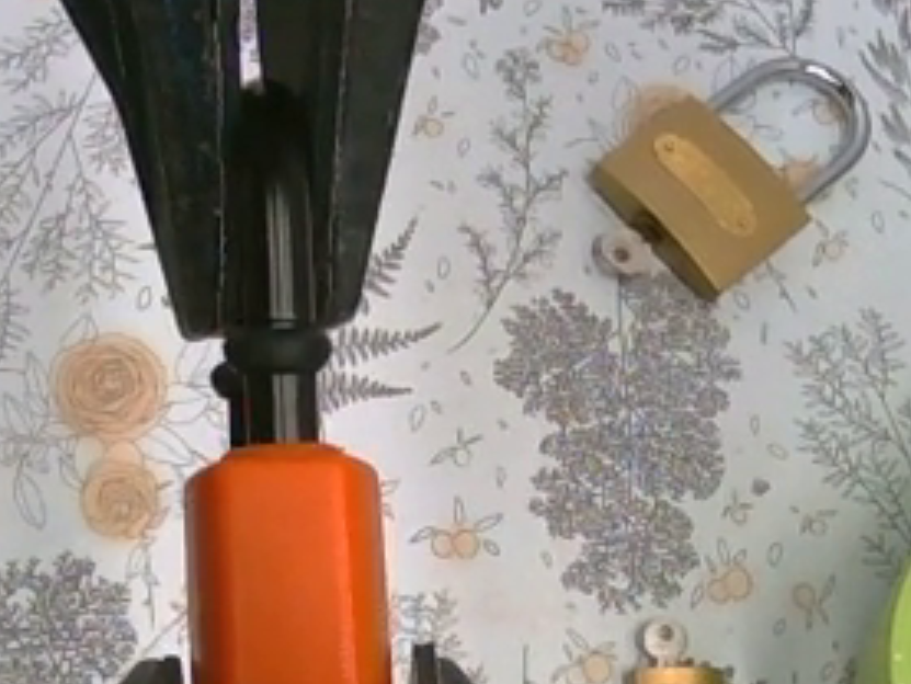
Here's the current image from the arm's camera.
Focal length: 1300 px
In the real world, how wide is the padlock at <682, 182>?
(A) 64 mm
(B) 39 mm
(A)
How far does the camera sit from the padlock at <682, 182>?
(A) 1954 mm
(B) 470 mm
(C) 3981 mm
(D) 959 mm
(B)
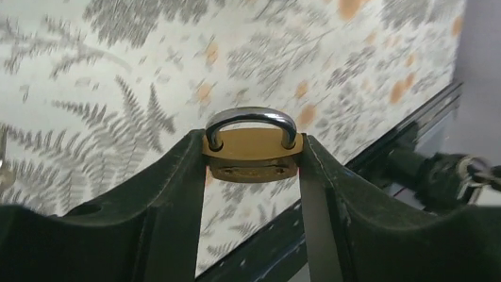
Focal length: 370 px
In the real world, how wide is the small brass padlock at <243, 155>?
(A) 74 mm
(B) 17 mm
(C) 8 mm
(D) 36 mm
(D)
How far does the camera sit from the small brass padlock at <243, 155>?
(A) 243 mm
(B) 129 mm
(B)
